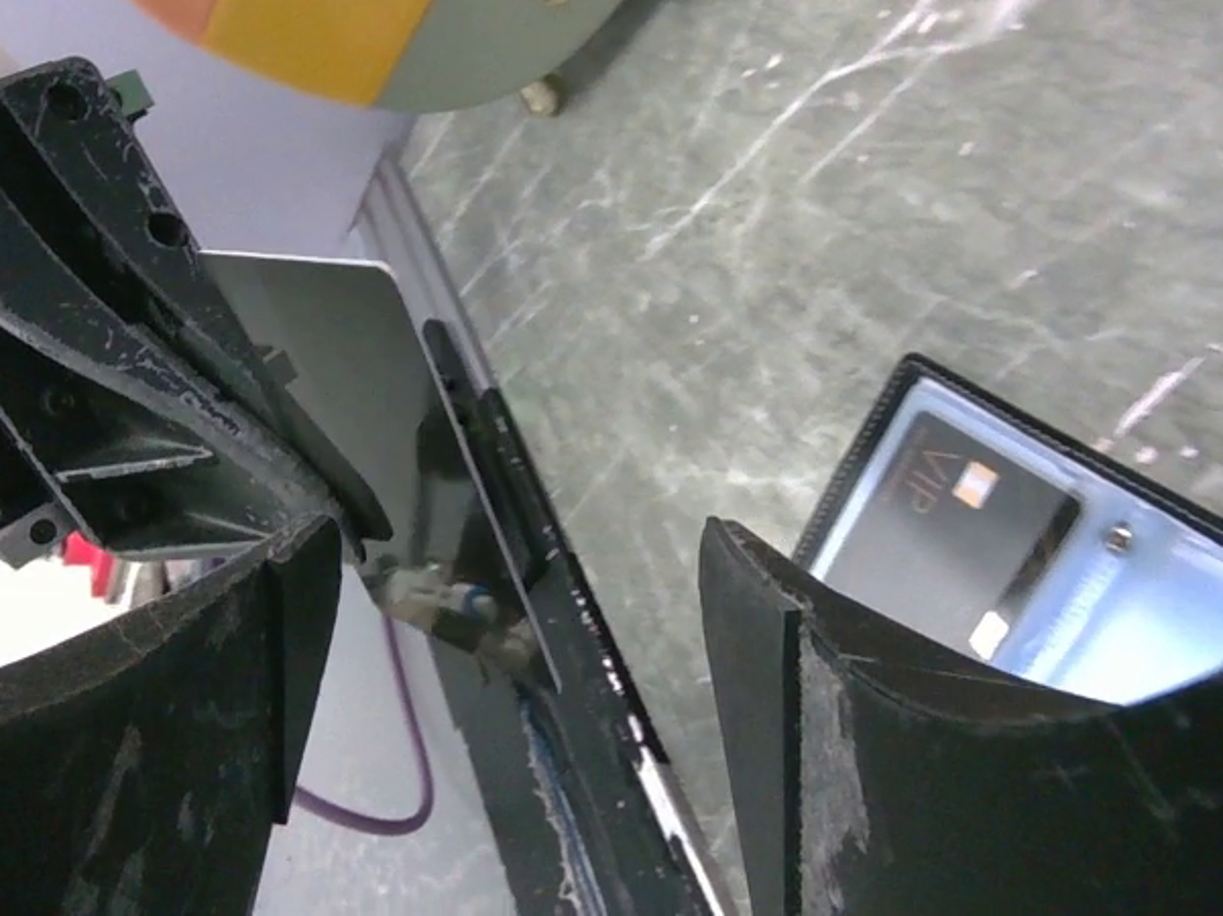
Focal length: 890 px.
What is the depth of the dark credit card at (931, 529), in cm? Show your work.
Physical size ~ 5.0 cm
Edge pixels: (874, 496), (1032, 588)
Size in the image = sqrt((1032 - 874)**2 + (588 - 496)**2) = 183 px
Distance from the camera = focal length * physical size / size in the image = 890 * 5.0 / 183 = 24.3 cm
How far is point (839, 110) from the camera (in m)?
0.307
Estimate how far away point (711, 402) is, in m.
0.342
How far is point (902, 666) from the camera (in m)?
0.080
